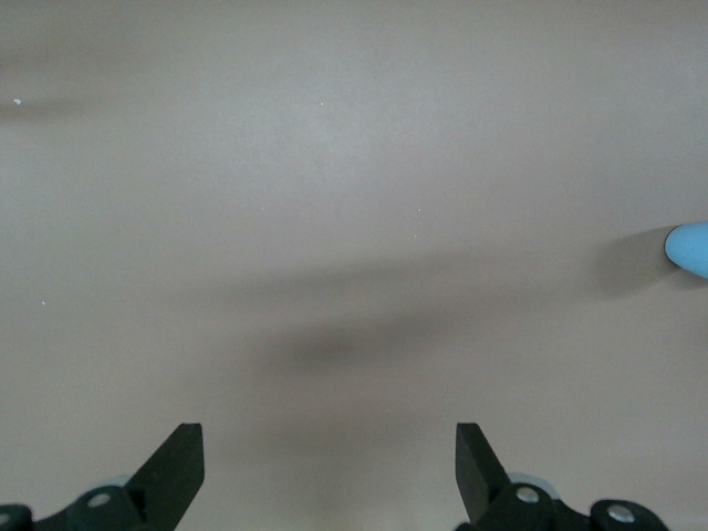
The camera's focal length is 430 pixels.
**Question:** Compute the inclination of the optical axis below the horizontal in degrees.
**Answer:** 78°

